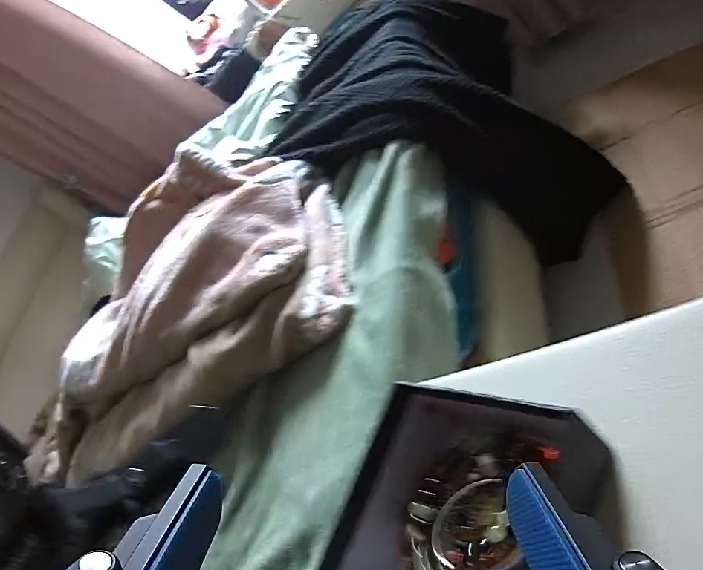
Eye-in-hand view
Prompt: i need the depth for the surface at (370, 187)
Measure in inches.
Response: It's about 20.5 inches away.

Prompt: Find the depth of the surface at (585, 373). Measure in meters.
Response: It's 0.214 meters away.

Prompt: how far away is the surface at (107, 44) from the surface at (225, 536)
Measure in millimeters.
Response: About 1784 millimeters apart.

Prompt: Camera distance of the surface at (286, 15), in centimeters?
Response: Its depth is about 139.8 centimeters.

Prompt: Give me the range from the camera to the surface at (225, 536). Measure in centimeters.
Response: It's about 36.5 centimeters away.

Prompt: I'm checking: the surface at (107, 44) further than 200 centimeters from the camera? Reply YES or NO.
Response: NO

